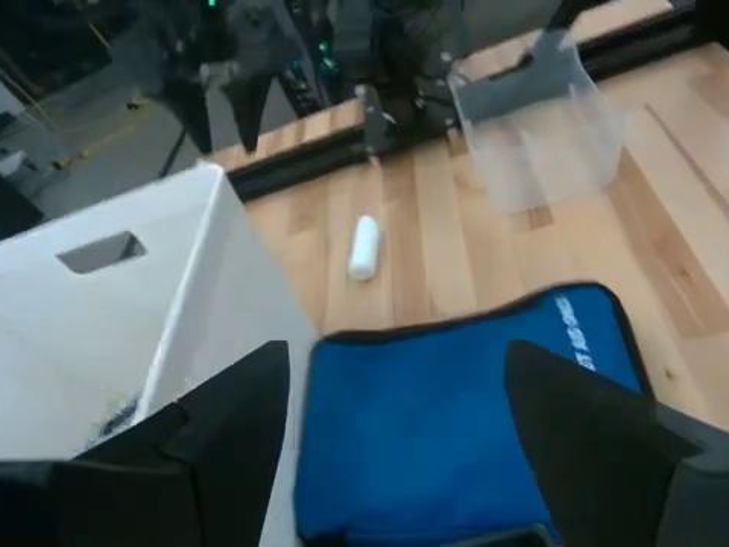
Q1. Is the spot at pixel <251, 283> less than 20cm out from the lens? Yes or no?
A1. No

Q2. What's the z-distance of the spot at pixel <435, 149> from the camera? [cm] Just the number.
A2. 64.8

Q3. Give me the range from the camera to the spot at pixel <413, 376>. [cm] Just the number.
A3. 35.4

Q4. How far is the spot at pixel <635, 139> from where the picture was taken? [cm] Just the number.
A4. 51.8

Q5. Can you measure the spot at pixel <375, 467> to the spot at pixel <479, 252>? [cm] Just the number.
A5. 25.7

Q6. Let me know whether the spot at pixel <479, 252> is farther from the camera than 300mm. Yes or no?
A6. Yes

